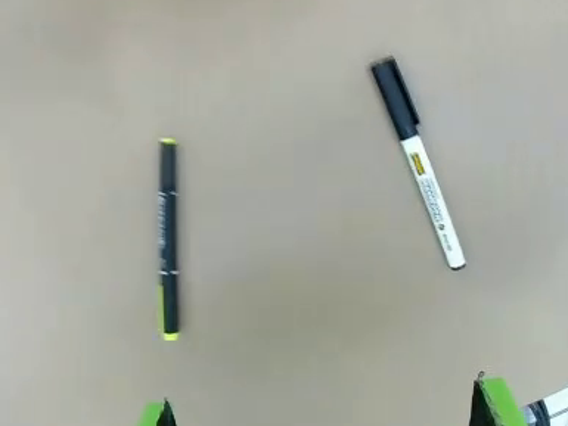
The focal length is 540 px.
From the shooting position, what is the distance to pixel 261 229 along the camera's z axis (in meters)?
0.337

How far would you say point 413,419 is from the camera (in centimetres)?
34.7

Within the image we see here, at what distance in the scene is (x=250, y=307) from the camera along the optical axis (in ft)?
1.134

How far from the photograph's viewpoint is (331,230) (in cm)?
33.3

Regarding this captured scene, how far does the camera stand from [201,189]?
1.106 feet

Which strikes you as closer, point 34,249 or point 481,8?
point 481,8

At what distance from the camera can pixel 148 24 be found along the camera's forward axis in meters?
0.324

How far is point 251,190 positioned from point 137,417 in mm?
191

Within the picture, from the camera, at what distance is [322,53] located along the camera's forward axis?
317mm

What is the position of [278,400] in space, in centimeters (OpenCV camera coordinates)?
(-0.4, 12.9, 35.4)

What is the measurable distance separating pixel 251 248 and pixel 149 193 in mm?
75

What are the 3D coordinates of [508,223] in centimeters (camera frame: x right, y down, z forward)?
(14.3, 0.6, 32.0)

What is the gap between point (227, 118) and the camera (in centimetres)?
32.8

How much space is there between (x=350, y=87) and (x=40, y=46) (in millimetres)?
213

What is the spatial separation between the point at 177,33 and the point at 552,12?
24.0 centimetres

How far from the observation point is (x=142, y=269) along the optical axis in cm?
34.9

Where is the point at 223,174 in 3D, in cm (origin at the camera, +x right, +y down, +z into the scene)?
(-3.8, -2.4, 33.4)

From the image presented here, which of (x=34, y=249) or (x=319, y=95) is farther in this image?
(x=34, y=249)

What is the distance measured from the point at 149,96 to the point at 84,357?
19.3 cm

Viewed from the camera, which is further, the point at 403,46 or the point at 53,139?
the point at 53,139

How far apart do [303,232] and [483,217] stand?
0.376 ft
